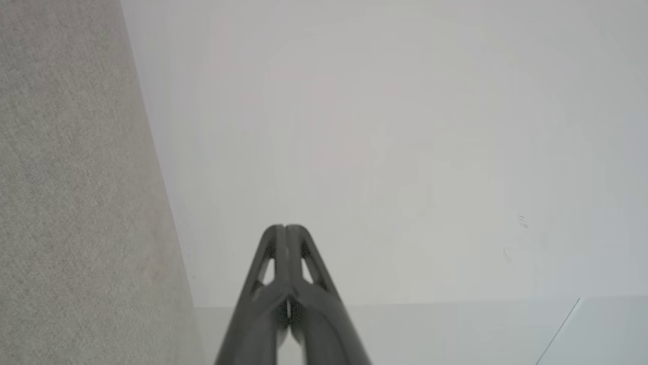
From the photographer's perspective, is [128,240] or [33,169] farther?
[128,240]

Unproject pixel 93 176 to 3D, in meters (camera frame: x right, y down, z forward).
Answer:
(-0.163, -0.004, 0.242)

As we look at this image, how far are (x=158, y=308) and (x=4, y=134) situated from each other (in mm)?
249

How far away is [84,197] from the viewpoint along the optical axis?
0.230 metres

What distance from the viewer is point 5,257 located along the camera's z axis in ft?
0.533

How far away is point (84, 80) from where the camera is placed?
0.766 feet

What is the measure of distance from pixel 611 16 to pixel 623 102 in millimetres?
134

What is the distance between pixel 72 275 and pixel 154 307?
0.147m

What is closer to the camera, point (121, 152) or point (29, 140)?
point (29, 140)

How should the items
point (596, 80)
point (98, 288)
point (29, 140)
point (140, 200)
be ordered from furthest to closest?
point (596, 80) → point (140, 200) → point (98, 288) → point (29, 140)

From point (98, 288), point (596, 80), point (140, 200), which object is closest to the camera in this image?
point (98, 288)

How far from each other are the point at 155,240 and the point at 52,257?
0.529ft

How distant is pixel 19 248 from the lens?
171 mm

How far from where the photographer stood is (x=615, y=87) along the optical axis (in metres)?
0.530

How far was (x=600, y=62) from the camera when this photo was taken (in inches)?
20.02

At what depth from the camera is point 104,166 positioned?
25.8 cm

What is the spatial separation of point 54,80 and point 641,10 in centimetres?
63.0

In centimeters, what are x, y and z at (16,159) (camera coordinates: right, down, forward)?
(-15.8, -1.2, 17.1)

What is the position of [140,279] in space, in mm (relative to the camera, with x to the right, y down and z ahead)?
(-166, 88, 315)

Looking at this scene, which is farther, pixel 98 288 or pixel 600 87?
pixel 600 87

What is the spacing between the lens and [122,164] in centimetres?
28.5

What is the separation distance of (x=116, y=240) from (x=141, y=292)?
2.85 inches

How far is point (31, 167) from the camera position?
0.593ft
